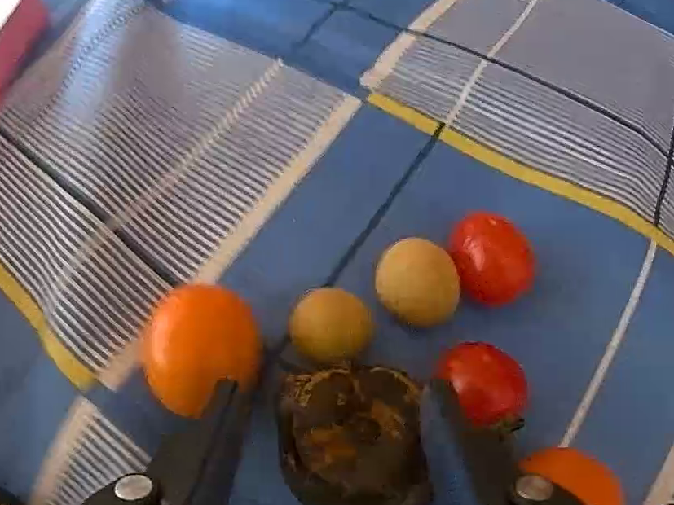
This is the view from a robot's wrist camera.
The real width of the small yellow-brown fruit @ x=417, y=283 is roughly 2.6 centimetres.
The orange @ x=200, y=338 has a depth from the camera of 13.1 centimetres.
